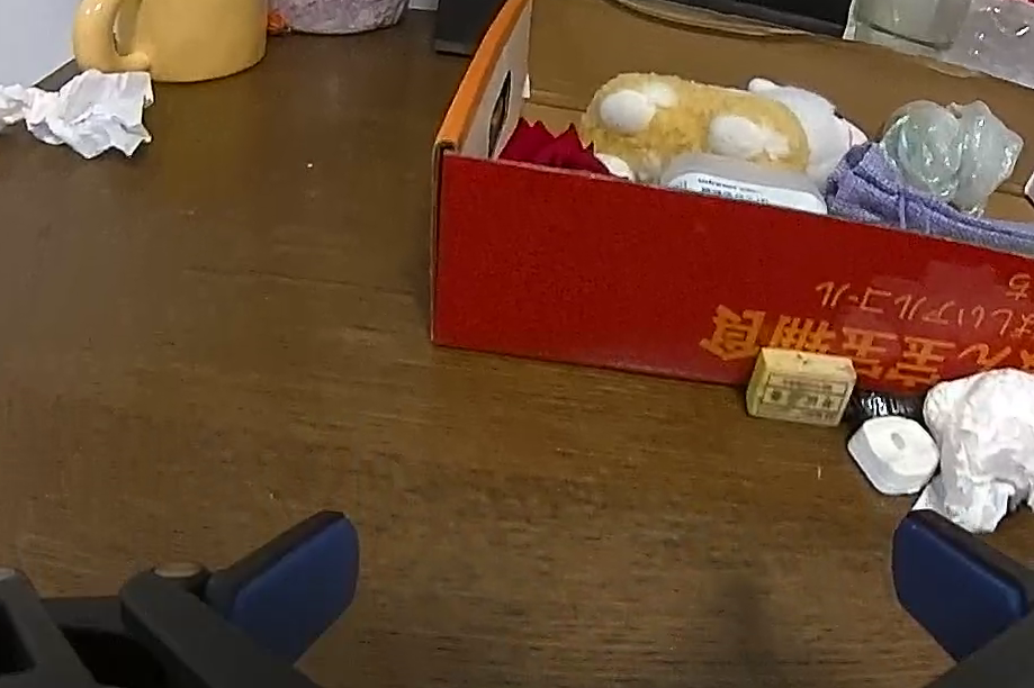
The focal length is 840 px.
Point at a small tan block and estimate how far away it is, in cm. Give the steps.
Position in the image: (801, 390)
Opposite edges: (796, 423), (806, 351)
Size in the image = √((806 - 796)² + (423 - 351)²) = 73 px
Physical size ≈ 2.4 cm
Distance = focal length · physical size / size in the image = 840 · 2.4 / 73 = 27.6 cm
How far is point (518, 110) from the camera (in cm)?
41.8
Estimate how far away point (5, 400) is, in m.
0.212
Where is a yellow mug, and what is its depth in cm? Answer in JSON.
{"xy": [186, 3], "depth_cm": 39.4}
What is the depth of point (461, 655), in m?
0.183
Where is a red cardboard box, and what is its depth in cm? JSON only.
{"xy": [585, 278], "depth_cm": 25.5}
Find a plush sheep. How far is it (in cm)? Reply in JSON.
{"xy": [722, 126], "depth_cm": 33.3}
